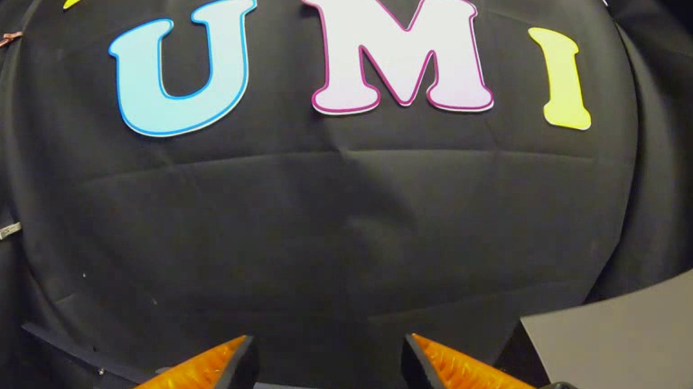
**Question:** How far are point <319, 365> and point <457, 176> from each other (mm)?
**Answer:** 584

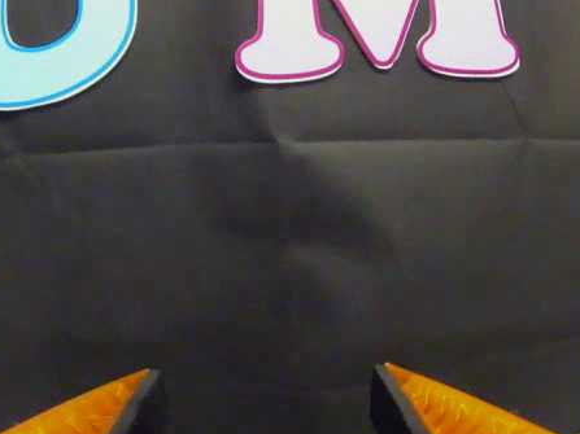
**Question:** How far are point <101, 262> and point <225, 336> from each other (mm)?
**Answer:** 184

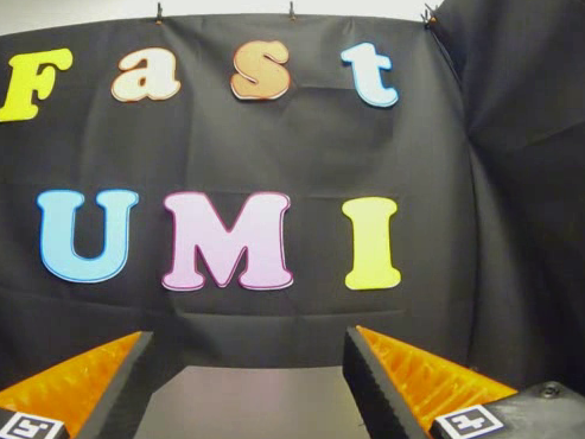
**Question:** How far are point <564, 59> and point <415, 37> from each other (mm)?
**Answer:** 772

